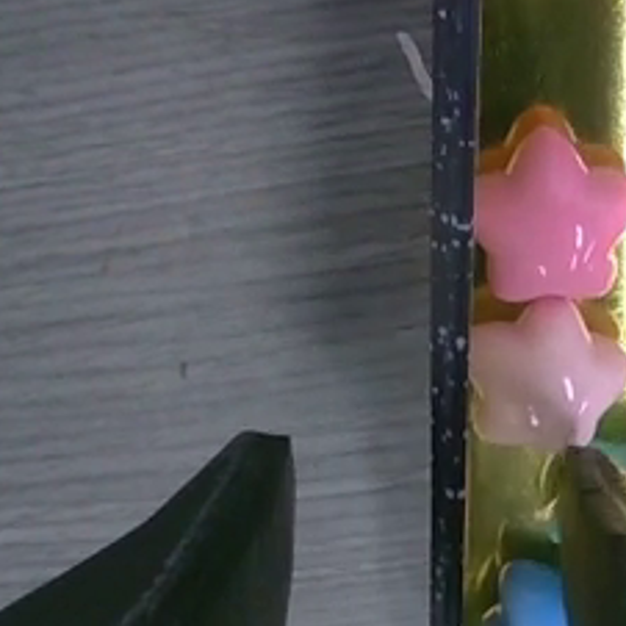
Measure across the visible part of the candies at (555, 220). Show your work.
Physical size ≈ 2.2 cm
Endpoints: (555, 128), (555, 294)
Size in pixels = 294 - 128 = 166 px
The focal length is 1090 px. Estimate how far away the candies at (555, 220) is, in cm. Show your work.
Distance = focal length · physical size / size in pixels = 1090 · 2.2 / 166 = 14.4 cm
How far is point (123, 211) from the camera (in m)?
0.161
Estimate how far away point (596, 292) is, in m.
0.152
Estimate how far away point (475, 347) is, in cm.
15.0
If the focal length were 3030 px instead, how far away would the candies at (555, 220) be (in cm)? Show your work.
Distance = focal length · physical size / size in pixels = 3030 · 2.2 / 166 = 40.2 cm
